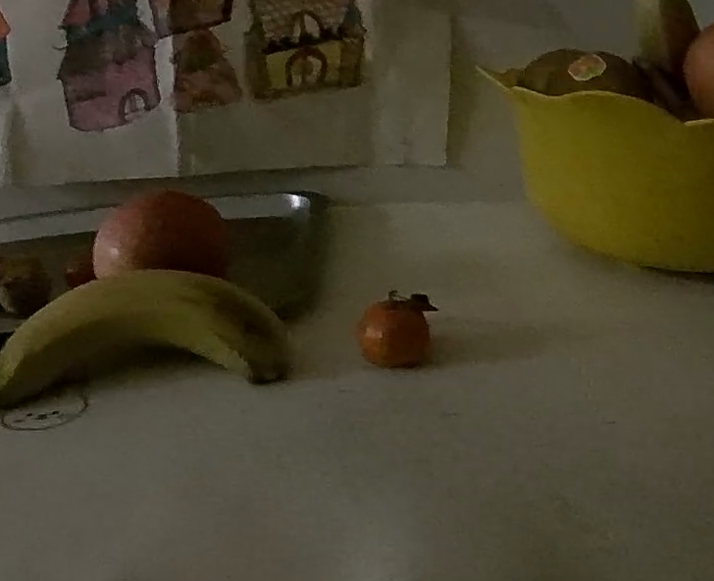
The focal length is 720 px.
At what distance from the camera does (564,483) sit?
0.227m

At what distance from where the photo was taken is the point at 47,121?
50.3 cm

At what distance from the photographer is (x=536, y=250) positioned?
427 millimetres

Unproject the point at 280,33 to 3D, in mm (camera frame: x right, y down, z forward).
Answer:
(-52, -180, 484)

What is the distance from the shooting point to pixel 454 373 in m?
0.299

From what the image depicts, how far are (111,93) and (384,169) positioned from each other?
20.7cm

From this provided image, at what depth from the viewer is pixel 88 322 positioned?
0.304 m

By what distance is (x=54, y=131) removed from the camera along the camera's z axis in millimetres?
504

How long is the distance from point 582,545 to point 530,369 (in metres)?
0.109

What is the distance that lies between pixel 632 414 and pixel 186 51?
14.95 inches

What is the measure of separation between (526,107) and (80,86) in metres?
0.319

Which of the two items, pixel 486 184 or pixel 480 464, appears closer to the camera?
pixel 480 464

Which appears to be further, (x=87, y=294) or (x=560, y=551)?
(x=87, y=294)

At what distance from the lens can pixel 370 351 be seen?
30.2cm

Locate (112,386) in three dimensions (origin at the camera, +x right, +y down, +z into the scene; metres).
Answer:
(-0.109, 0.040, 0.309)

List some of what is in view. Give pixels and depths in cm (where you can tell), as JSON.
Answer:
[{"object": "tangerine", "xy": [391, 330], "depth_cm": 29.7}, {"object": "white cloth", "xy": [366, 489], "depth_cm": 23.2}, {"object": "steel tray", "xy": [284, 232]}]

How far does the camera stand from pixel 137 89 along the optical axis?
494 mm

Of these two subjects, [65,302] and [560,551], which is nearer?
[560,551]
